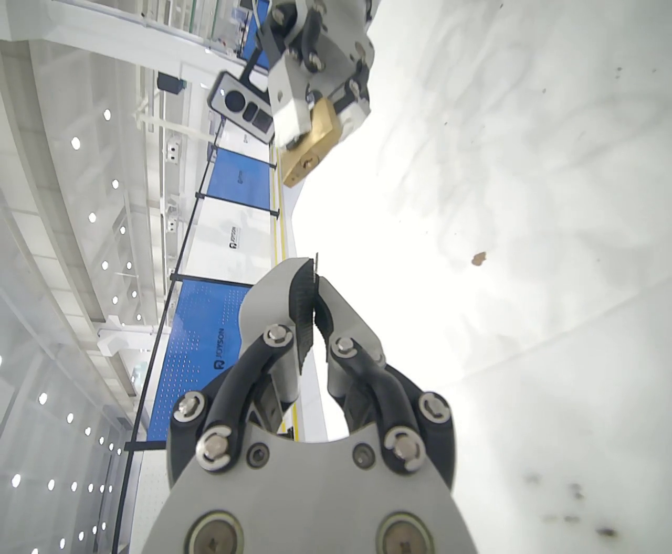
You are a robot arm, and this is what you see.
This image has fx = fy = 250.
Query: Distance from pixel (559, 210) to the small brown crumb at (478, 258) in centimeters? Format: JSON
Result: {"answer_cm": 6.8}
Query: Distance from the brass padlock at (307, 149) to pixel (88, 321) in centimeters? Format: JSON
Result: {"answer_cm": 619.4}
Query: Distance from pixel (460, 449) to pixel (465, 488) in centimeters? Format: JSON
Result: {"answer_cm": 2.9}
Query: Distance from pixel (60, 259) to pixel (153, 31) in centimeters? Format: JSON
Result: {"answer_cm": 384.1}
